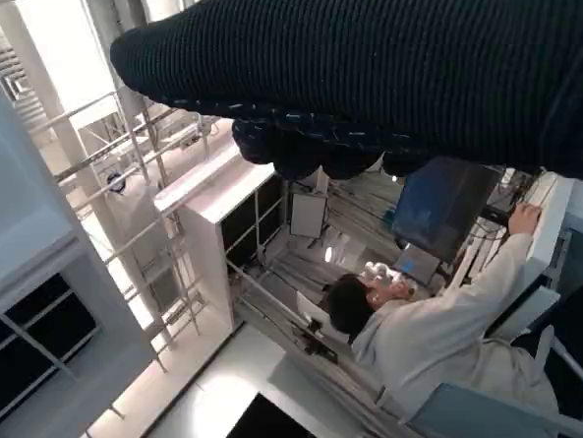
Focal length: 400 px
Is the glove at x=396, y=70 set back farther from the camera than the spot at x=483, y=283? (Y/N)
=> N
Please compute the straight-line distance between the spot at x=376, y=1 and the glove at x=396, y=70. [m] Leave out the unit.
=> 0.012
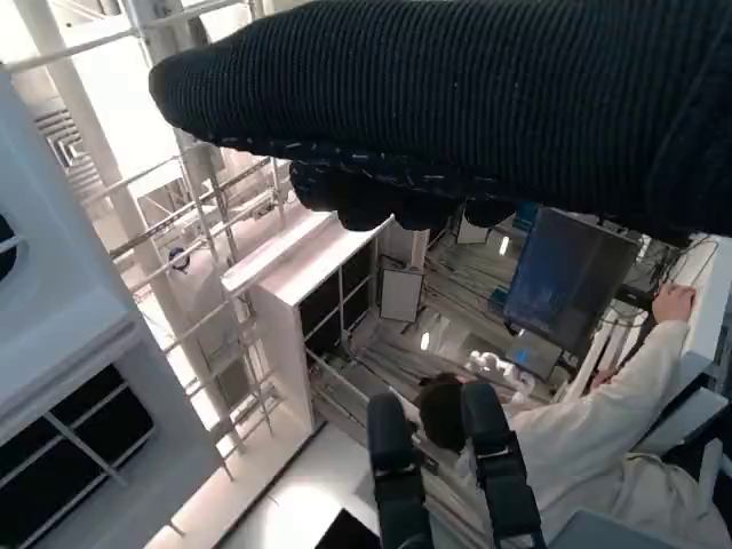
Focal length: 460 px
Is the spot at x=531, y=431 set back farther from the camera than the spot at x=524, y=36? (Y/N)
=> Y
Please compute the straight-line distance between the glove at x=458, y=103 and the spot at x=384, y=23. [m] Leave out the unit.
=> 0.017
